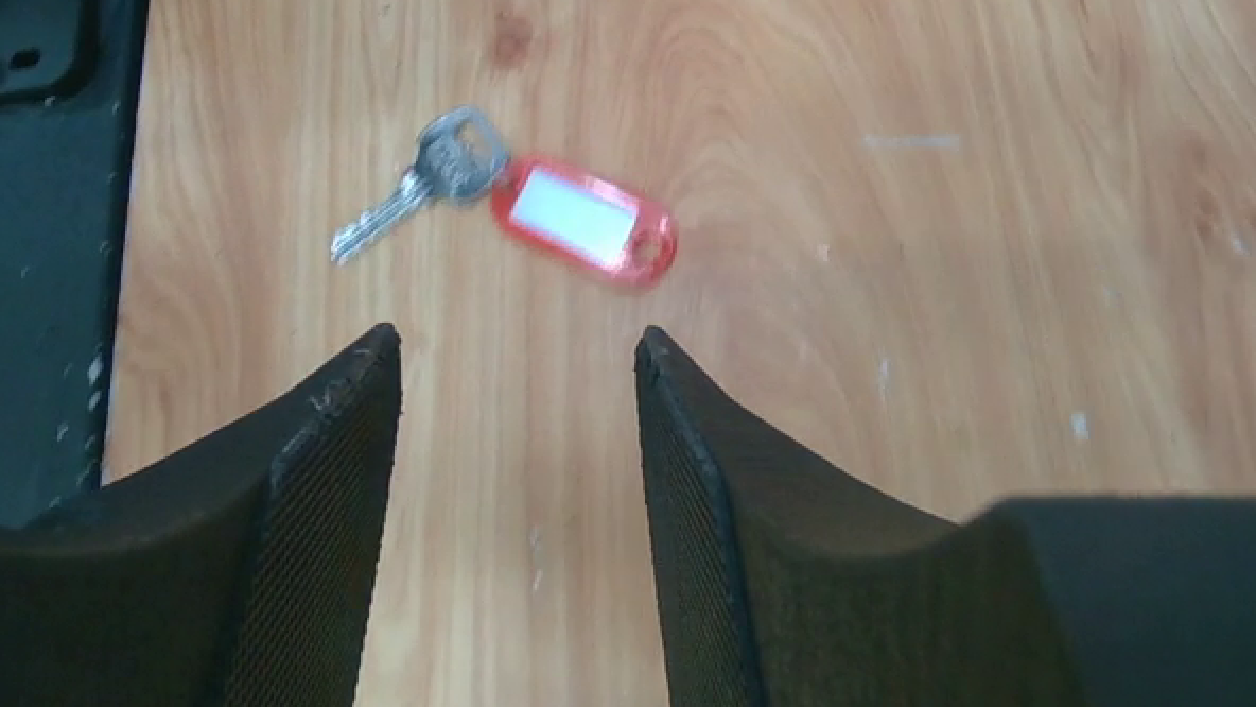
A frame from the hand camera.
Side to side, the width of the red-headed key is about 0.9 inches.
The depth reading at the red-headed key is 9.0 inches.
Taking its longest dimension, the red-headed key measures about 1.9 inches.
